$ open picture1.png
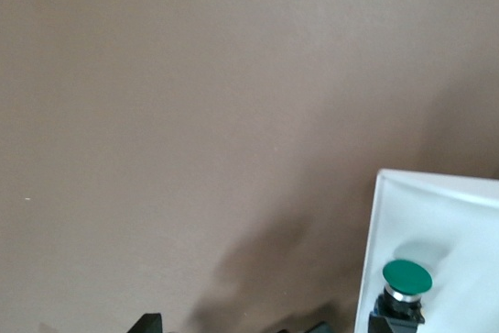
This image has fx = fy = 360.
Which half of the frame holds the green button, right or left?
Right
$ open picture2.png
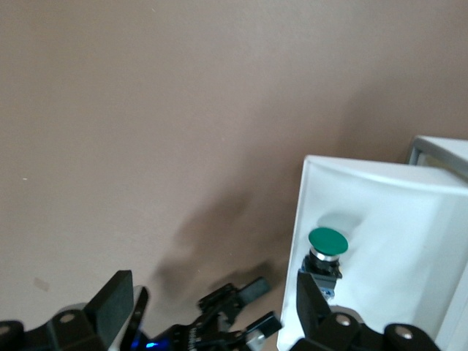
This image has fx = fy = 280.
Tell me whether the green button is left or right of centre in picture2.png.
Right
